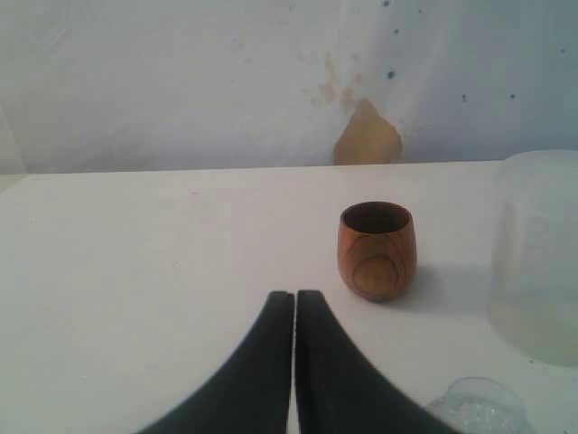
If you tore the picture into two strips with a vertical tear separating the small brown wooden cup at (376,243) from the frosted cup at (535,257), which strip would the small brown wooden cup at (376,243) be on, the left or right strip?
Left.
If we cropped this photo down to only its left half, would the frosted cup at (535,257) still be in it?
No.
